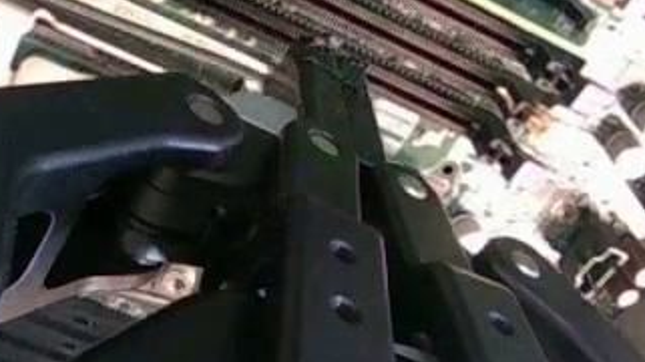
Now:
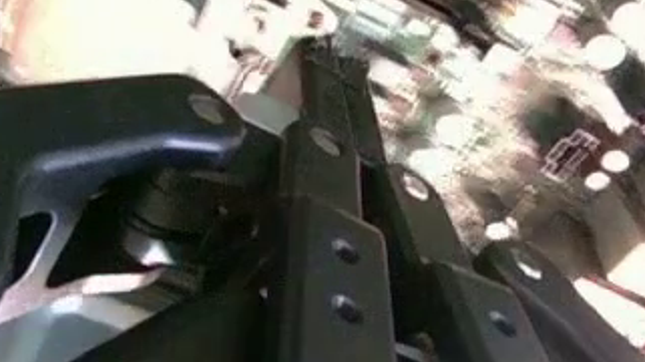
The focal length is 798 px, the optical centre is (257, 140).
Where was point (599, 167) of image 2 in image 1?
[632, 286]
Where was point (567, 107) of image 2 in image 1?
[589, 217]
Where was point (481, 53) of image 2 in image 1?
[504, 169]
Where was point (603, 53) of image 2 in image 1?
[630, 162]
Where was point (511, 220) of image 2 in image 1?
hidden
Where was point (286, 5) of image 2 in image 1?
hidden
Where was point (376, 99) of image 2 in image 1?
hidden
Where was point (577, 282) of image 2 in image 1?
out of view
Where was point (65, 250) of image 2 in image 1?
on the gripper
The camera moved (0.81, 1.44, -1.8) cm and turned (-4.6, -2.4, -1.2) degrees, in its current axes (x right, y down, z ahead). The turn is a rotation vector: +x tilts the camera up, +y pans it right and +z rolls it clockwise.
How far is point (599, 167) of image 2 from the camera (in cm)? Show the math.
In image 1: (632, 286)
Lens distortion: small
Without the rotation = (632, 286) rotated by (4.6, 2.4, 1.2) degrees = (666, 231)
Parallax in x = 666 − 599 = 67 px
Pixels from centre = 666 − 257 = 409 px
Depth = (focal length × move right − pixels from centre × move ahead) ÷ parallax = (798 × 0.81 − 409 × (-1.8)) ÷ 67 = (646.38 − (-736.2)) ÷ 67 = 1382.58 ÷ 67 = 20.6 cm
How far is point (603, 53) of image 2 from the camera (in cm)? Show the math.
In image 1: (630, 162)
Lens distortion: small
Without the rotation = (630, 162) rotated by (4.6, 2.4, 1.2) degrees = (672, 106)
Parallax in x = 672 − 603 = 69 px
Pixels from centre = 672 − 257 = 415 px
Depth = (focal length × move right − pixels from centre × move ahead) ÷ parallax = (798 × 0.81 − 415 × (-1.8)) ÷ 69 = (646.38 − (-747)) ÷ 69 = 1393.38 ÷ 69 = 20.2 cm
